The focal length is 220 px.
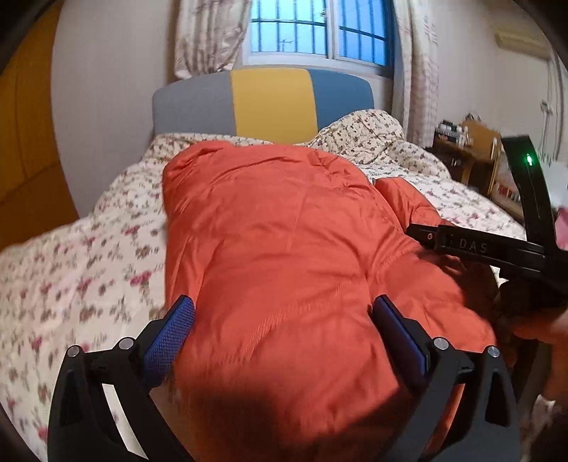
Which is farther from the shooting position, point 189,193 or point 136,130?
point 136,130

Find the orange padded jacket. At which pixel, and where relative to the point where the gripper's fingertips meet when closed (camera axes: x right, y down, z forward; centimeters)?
(284,249), offset (0.0, -2.8, 0.3)

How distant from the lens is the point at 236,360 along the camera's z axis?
0.282 ft

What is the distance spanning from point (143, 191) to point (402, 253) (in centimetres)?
64.0

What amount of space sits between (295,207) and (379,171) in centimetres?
63.2

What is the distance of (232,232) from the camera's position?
14.7 cm

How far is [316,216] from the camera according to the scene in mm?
153

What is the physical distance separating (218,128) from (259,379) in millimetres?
978

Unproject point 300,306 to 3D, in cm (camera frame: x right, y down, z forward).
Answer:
(0.8, 3.4, 10.5)

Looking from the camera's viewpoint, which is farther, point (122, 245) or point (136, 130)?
point (136, 130)

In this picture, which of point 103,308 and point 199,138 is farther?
point 199,138

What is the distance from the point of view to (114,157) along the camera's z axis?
1.033 m

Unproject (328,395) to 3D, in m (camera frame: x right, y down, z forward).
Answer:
(0.018, 0.064, 0.071)

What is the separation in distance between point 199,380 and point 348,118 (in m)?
1.156

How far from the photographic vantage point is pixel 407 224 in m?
0.197

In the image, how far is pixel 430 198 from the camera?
385 millimetres

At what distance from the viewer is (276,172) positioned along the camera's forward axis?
19.5 centimetres

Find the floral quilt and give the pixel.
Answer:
(89, 270)

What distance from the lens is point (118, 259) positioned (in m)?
0.241
